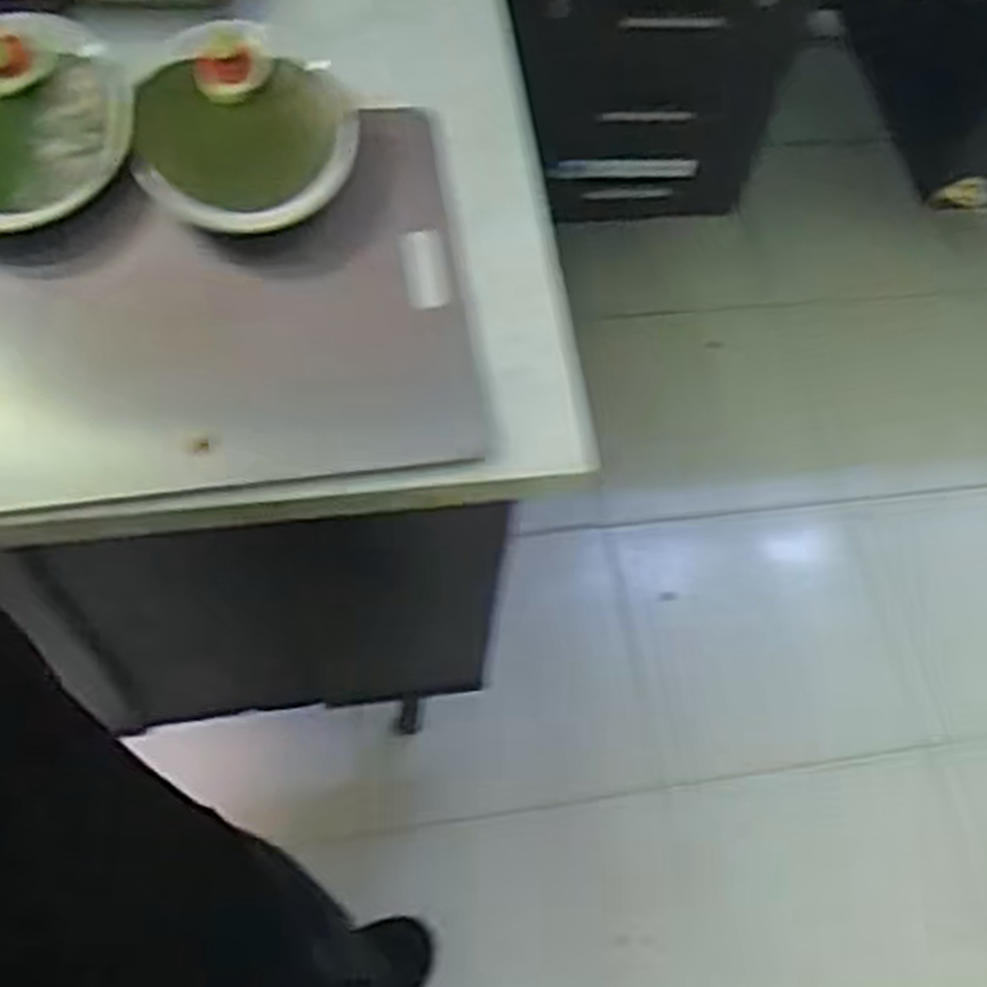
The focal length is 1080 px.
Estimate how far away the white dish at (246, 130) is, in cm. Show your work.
Edge pixels: (133, 128), (359, 128)
Actual span ≈ 20.9 cm
Span in pixels = 359 − 133 = 226 px
Depth = focal length × actual span / span in pixels = 1080 × 20.9 / 226 = 99.9 cm
